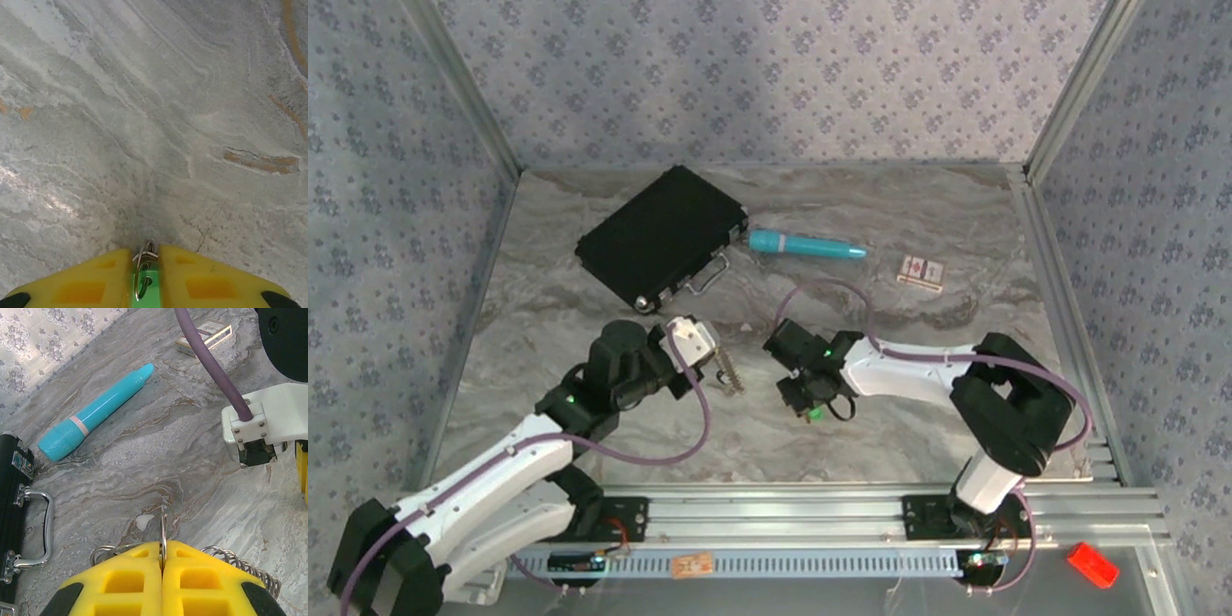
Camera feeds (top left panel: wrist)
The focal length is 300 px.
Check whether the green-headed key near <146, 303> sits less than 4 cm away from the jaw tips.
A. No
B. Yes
B
